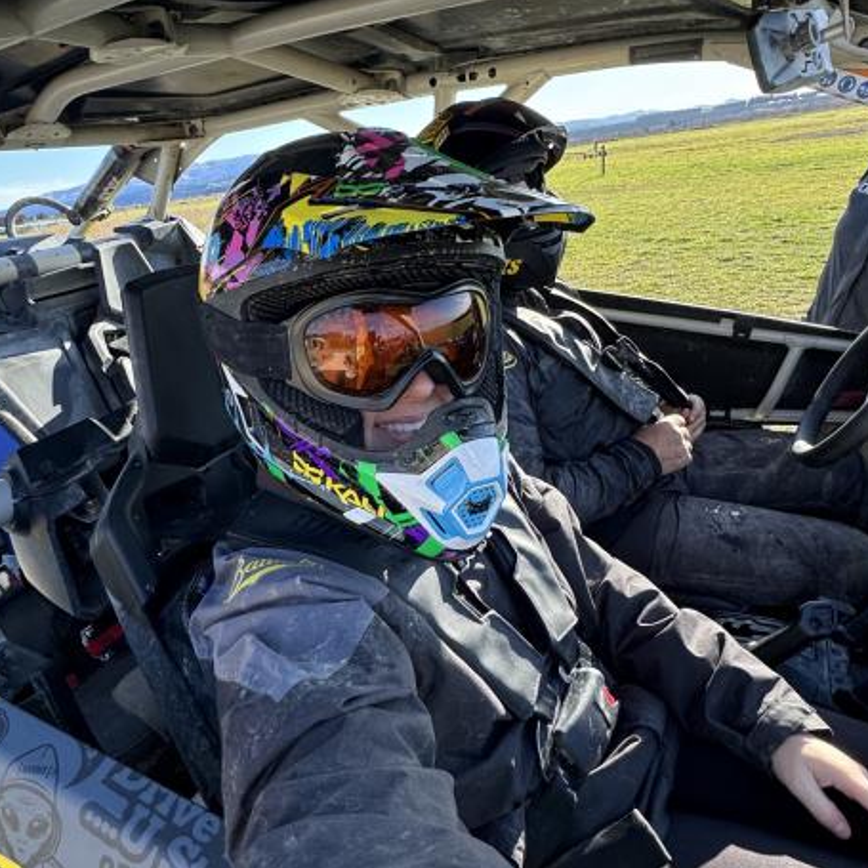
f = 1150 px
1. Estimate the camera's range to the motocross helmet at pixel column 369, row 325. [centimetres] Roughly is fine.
Approximately 93 cm.
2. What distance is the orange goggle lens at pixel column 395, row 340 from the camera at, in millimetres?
Approximately 938 mm.
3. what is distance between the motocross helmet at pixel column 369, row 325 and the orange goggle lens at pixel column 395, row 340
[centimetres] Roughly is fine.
Approximately 3 cm.
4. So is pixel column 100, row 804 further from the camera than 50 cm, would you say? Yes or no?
Yes.
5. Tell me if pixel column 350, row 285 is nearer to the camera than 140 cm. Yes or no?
Yes.
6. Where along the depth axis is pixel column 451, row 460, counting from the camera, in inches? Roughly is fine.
Approximately 37 in.
